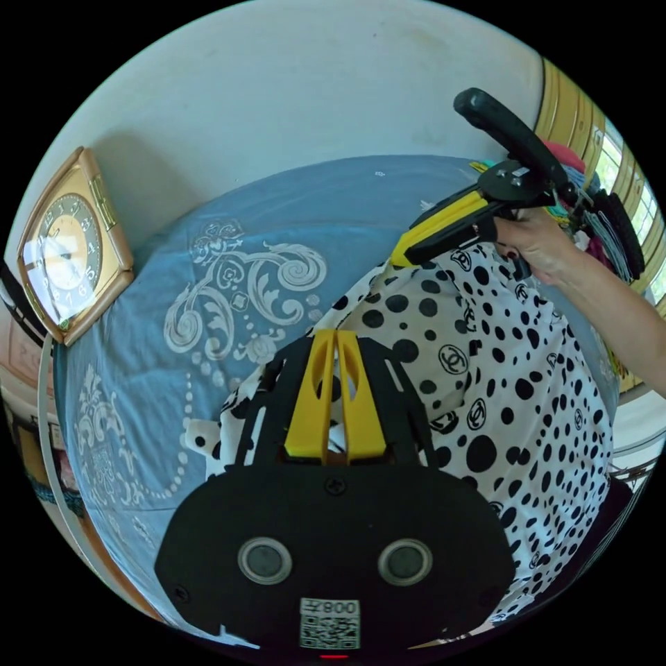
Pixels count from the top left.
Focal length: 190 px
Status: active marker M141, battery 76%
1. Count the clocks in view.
There is one clock.
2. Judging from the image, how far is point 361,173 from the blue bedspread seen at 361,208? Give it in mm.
205 mm or so.
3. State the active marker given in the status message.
The active marker is M141.
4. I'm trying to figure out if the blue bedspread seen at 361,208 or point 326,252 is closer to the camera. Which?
Pretty sure it's point 326,252.
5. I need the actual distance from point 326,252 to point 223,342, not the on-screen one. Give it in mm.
Approximately 215 mm.
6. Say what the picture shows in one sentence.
The picture shows two black and yellow grippers handling a white cloth with black dots on a blue bed.
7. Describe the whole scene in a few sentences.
A bed with a blue, white-patterned cover has a white cloth with black dots spread over it. Two black grippers with yellow jaws are at the cloth, and a hand holds the one on the right. A clock in a gold-toned frame stands at the left, and a pale wall is behind the bed.
